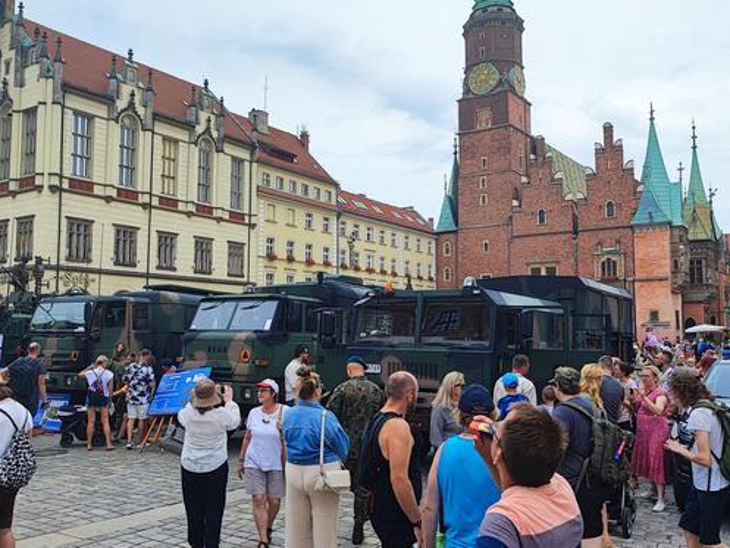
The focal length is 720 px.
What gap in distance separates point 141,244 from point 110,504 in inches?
1295

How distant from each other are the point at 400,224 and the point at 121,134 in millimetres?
33145

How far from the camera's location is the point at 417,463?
586 centimetres

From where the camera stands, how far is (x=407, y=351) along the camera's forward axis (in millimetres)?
10657

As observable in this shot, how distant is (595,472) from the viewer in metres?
5.64

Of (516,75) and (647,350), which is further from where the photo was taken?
(516,75)

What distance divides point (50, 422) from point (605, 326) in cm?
1124

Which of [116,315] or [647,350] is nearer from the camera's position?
[116,315]

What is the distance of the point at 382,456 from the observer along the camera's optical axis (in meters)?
4.60

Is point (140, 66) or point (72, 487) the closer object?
point (72, 487)

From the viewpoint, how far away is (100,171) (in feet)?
124

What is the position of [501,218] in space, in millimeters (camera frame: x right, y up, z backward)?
(12468, 5093, -65825)

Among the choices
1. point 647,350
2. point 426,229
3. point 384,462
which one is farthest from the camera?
point 426,229

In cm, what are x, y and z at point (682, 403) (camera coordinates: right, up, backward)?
(251, -102, -570)

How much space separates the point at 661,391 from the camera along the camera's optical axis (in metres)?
8.90

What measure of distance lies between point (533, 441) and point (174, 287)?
685 inches

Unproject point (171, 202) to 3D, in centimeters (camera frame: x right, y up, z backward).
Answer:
(-1118, 415, -4158)

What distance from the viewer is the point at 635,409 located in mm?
9293

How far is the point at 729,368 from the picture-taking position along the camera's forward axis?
379 inches

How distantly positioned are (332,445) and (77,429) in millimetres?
9897

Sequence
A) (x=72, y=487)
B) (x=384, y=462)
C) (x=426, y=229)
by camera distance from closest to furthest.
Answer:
(x=384, y=462)
(x=72, y=487)
(x=426, y=229)

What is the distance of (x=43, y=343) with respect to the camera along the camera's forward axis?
52.0 feet

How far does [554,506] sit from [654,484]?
802 centimetres
